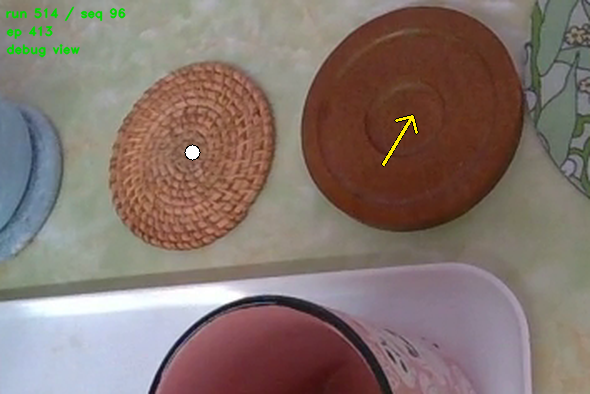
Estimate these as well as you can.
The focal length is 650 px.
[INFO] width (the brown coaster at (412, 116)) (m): 0.11
